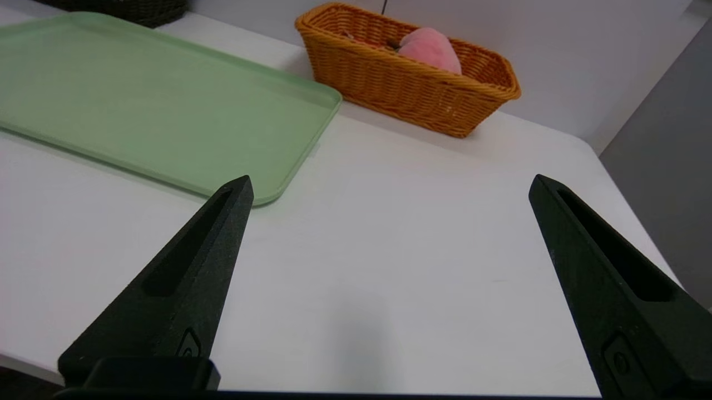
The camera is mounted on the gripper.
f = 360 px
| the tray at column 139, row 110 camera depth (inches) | 14.2 |
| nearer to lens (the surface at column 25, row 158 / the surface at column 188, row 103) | surface at column 25, row 158 |
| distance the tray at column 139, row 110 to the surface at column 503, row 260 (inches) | 15.0 |
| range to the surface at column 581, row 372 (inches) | 9.9 |
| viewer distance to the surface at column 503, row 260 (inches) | 12.7 |
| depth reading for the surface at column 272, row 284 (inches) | 9.7 |
